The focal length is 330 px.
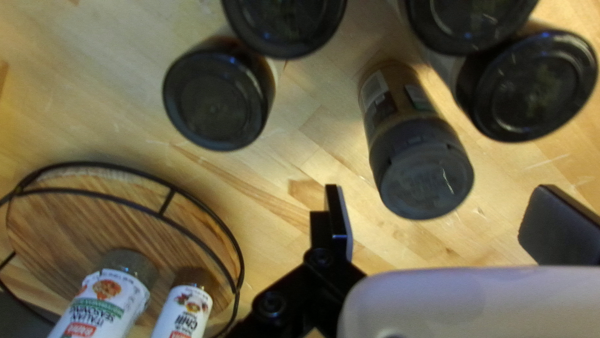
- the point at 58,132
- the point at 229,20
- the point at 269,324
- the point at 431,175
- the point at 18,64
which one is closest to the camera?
the point at 269,324

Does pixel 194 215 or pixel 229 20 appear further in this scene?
pixel 194 215

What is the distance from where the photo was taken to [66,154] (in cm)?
29.1

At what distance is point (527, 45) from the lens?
116 millimetres

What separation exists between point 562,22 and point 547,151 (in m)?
0.097

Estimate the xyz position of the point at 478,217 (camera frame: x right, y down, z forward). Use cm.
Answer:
(16.4, 3.8, 29.9)

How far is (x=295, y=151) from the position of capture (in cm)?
27.3

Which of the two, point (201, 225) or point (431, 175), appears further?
point (201, 225)

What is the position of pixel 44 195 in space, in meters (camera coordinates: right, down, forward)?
(-0.221, 0.017, 0.286)

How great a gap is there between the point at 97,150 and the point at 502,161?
13.44 inches

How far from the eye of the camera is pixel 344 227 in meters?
0.117

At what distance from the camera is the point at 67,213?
297mm

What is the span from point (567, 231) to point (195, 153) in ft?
0.819

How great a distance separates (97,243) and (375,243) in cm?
27.2

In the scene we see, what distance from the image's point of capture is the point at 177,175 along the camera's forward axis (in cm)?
29.6

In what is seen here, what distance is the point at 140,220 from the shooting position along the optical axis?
0.296m

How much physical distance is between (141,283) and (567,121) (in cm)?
32.9

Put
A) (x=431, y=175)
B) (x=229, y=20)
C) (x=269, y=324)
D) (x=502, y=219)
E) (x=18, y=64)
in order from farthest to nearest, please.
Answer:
1. (x=502, y=219)
2. (x=18, y=64)
3. (x=431, y=175)
4. (x=229, y=20)
5. (x=269, y=324)

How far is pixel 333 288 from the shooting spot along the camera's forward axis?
0.095 m

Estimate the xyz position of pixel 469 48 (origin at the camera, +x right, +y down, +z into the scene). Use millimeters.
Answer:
(60, -45, 116)

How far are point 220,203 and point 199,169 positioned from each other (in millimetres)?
41

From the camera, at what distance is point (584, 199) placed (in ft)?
0.918
